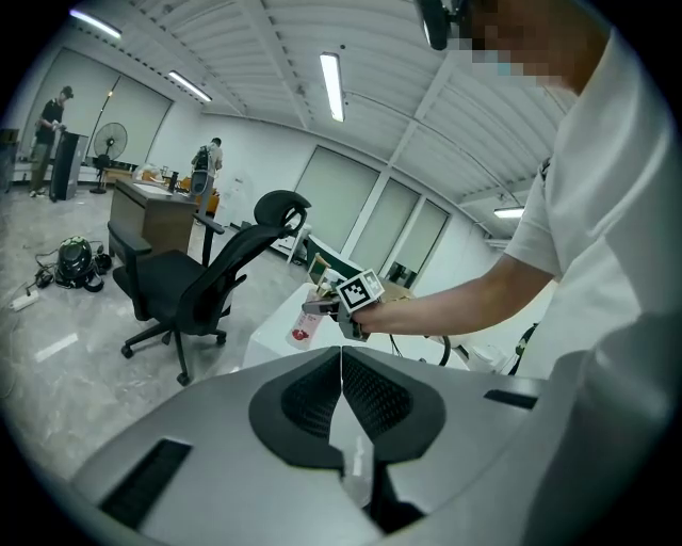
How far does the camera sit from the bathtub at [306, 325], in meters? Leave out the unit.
0.424
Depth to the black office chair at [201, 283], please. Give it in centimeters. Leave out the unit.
45.3
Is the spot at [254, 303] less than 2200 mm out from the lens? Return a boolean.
True
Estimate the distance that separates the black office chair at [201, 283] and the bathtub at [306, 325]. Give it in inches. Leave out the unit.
15.7
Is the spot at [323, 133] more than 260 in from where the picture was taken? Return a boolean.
False
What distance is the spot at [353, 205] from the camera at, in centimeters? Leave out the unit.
326.2
